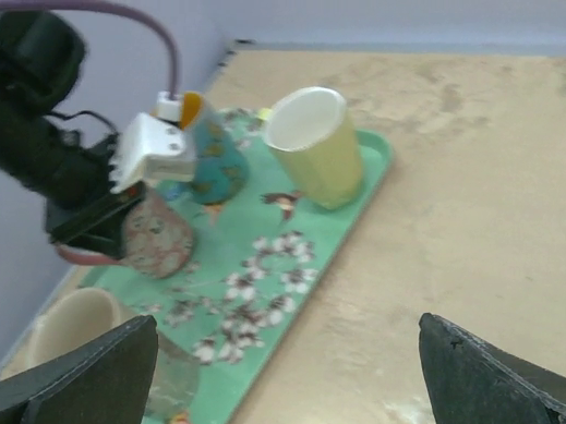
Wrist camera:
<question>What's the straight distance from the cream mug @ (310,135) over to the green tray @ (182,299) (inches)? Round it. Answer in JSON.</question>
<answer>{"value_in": 9}</answer>
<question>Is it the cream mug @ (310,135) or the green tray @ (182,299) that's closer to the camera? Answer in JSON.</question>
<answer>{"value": "cream mug"}</answer>
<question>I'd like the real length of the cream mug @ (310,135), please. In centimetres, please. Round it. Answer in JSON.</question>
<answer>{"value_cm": 13}</answer>
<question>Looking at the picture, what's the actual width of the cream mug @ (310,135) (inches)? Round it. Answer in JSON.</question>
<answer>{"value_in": 3}</answer>
